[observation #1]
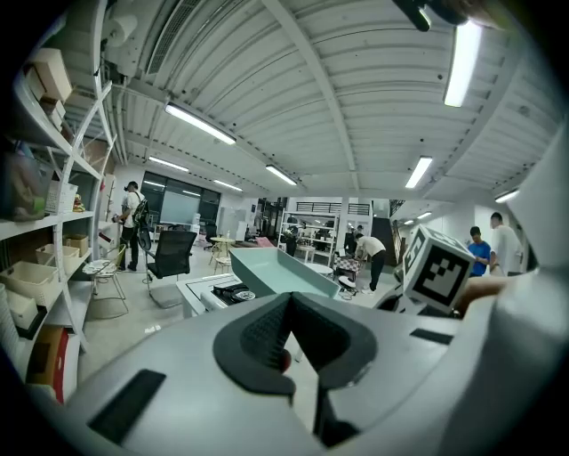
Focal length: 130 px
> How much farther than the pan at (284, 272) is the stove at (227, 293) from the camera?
16 centimetres.
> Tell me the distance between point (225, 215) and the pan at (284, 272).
525 centimetres.
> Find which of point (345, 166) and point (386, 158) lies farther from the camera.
Point (345, 166).
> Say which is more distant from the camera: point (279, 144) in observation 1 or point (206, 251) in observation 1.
Point (206, 251) in observation 1.
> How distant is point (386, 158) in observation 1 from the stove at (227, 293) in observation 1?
328 centimetres.
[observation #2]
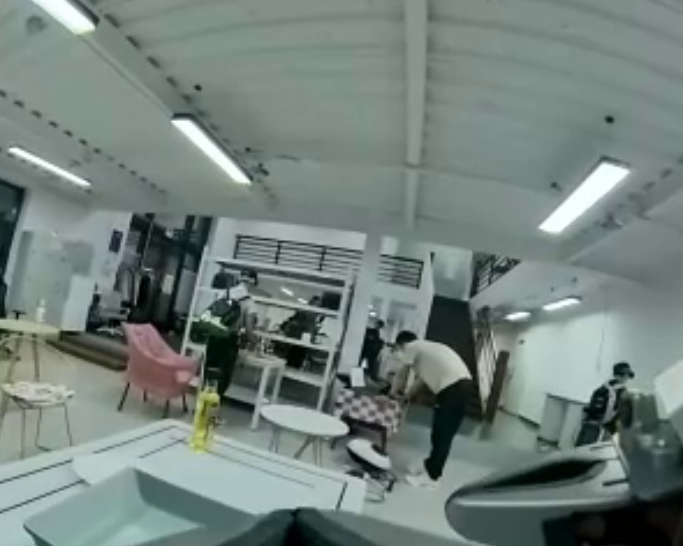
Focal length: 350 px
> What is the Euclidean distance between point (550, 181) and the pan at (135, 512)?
364 centimetres.
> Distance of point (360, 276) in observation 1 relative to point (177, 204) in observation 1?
693 centimetres.
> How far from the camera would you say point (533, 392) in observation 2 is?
542 centimetres.
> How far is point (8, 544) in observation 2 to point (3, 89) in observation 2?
414 centimetres.
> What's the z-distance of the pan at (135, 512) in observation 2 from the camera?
27 centimetres.
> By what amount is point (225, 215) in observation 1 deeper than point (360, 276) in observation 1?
128 centimetres.
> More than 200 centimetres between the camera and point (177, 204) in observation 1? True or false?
True.
